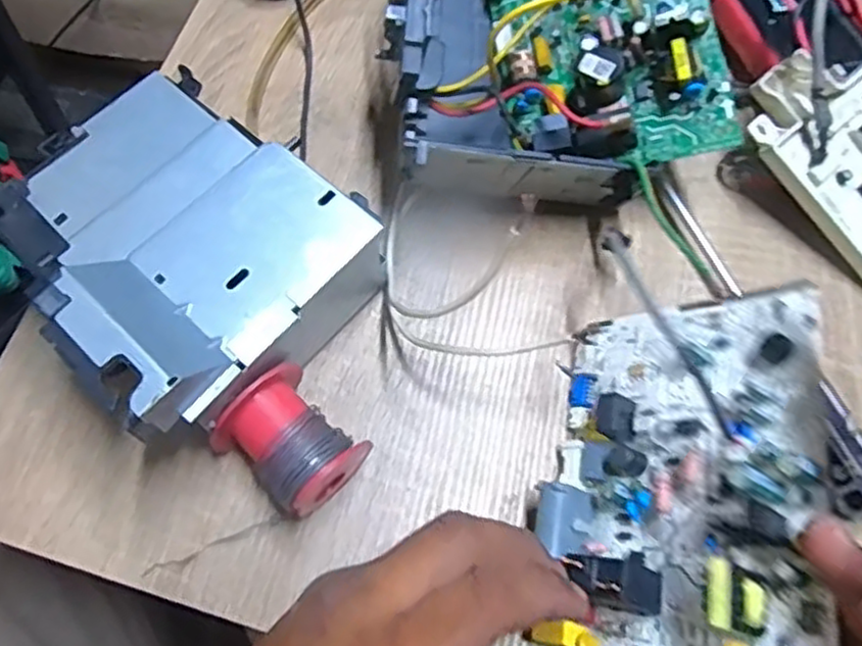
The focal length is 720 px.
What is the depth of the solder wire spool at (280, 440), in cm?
33.8
